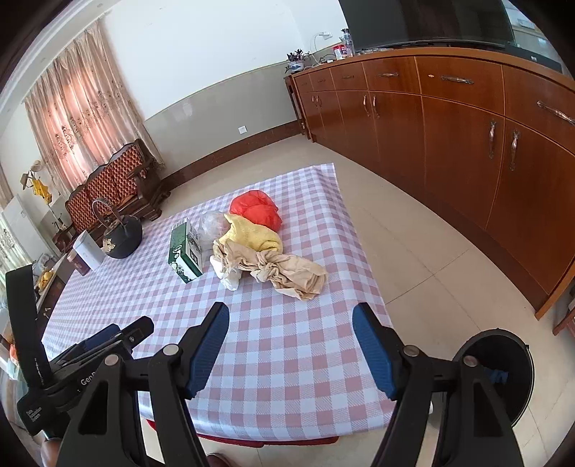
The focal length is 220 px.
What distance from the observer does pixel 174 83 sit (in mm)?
1711

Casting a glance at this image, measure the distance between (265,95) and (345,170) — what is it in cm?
154.6

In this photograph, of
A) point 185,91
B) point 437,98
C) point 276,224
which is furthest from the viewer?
point 185,91

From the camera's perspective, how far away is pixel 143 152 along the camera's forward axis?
6.580 feet

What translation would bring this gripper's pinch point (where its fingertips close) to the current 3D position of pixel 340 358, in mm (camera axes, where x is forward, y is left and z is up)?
(60, -48, -70)

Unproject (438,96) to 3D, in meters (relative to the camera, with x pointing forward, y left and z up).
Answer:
(0.522, -0.543, 0.553)

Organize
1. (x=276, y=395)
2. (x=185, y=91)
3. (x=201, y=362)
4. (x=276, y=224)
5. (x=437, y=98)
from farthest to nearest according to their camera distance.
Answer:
1. (x=185, y=91)
2. (x=437, y=98)
3. (x=276, y=224)
4. (x=276, y=395)
5. (x=201, y=362)

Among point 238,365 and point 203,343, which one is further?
point 238,365

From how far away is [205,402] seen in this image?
185 millimetres

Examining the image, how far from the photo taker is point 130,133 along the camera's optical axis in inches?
73.14

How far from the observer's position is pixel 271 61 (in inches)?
73.31

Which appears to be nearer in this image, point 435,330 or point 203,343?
point 203,343

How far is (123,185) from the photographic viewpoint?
2015mm

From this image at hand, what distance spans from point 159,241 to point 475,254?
1.113 metres

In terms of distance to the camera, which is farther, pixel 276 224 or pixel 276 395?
pixel 276 224

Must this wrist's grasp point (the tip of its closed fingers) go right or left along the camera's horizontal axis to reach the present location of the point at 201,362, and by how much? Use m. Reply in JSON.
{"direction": "left", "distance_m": 0.037}

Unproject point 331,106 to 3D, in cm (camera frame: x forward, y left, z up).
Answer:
(135.9, -30.4, 102.9)

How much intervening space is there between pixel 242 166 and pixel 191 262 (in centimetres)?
206.8

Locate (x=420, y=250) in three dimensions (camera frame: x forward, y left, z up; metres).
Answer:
(0.786, -0.531, -0.013)

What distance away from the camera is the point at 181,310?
30.3cm

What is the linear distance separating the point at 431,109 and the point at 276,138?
2171 millimetres

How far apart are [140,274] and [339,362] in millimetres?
457

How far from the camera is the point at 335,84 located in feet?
3.734

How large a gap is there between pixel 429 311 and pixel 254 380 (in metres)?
0.644

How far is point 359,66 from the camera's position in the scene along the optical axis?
0.823 meters

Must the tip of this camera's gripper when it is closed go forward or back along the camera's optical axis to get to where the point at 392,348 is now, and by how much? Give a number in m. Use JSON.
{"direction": "back", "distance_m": 0.054}

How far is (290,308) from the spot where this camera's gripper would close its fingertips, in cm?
12.7
